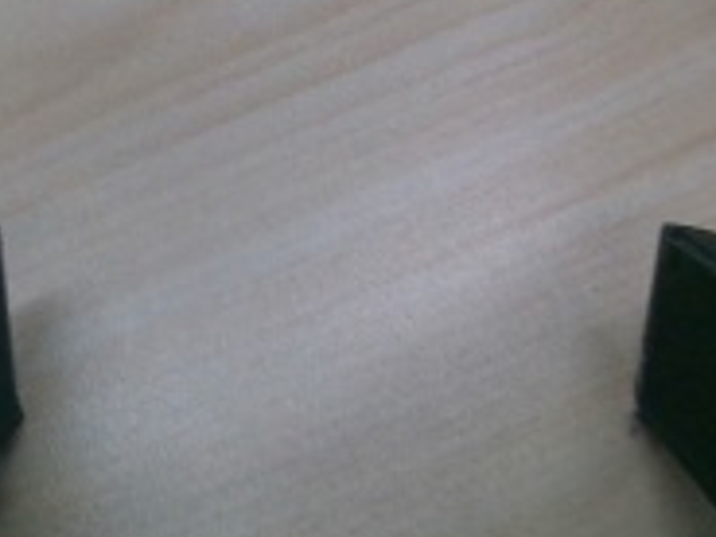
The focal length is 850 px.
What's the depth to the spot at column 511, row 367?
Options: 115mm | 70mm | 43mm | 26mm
115mm
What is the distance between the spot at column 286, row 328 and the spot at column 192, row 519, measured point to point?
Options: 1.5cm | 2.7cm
2.7cm
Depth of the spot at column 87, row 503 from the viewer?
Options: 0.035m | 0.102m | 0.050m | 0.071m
0.102m
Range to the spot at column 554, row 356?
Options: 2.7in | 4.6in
4.6in
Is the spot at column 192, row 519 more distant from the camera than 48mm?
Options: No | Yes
Yes
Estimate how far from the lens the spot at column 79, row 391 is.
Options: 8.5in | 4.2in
4.2in
